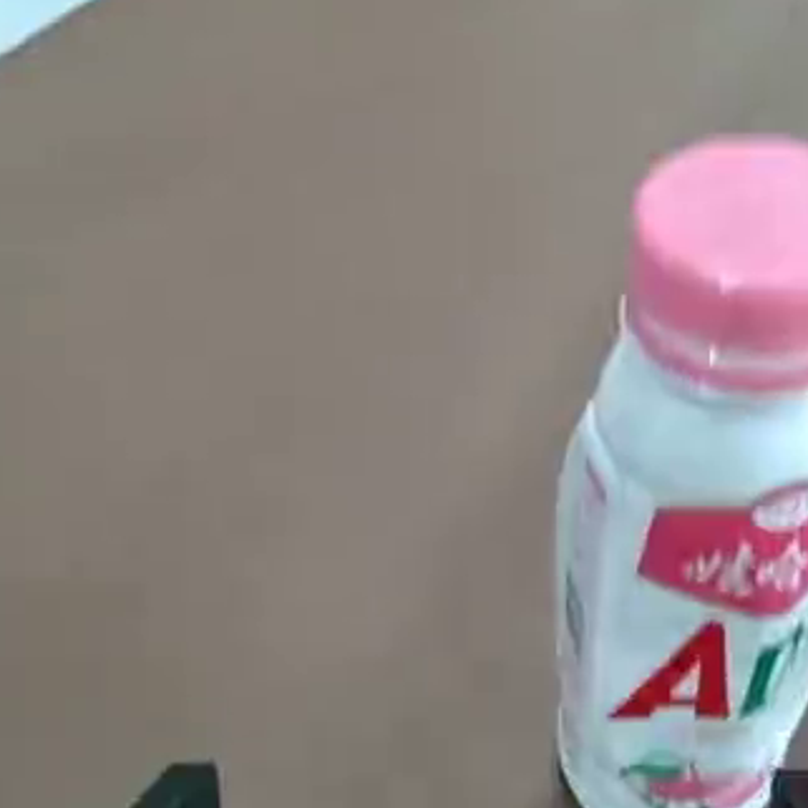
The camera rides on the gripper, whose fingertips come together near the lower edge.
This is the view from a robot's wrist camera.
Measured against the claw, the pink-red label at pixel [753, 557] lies right.
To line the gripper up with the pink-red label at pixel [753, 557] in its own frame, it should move 4.3 centimetres right and 3.3 centimetres up.
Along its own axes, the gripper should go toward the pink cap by 3.9 centimetres right and 8.6 centimetres up.
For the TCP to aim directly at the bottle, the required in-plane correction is 3.5 centimetres right and 4.8 centimetres up.
